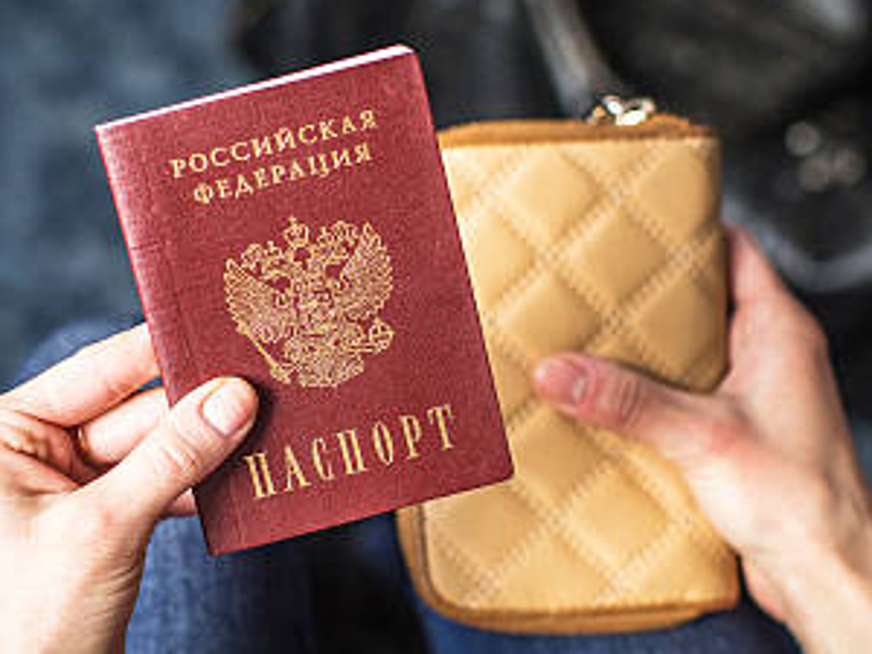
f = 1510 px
Prompt: How far off is the beige quilted wallet at (611, 300) from whoever took this picture?
Options: 50.2 cm | 27.1 cm
Response: 50.2 cm

Prompt: is the camera less than 20 cm away from the russian passport cover at (309, 292)
Options: Yes | No
Response: No

Prompt: Let me know the depth of the gold double-headed eagle emblem at (312, 300).
Options: 42.7 cm | 71.8 cm
Response: 42.7 cm

Prompt: the depth at pixel (800, 36)?
Options: 69.6 cm | 35.7 cm | 18.3 cm | 9.4 cm
Response: 69.6 cm

Prompt: If I'm looking through this camera, how far away is pixel (236, 437)?
Options: 42.4 cm | 21.9 cm
Response: 42.4 cm

Prompt: how far apart the beige quilted wallet at (611, 300) and the gold double-headed eagle emblem at (312, 300)
Options: 114.2 cm | 54.4 cm | 25.9 cm | 12.3 cm
Response: 12.3 cm

Prompt: distance from camera to pixel (667, 370)?
Options: 50.6 cm | 105.8 cm
Response: 50.6 cm

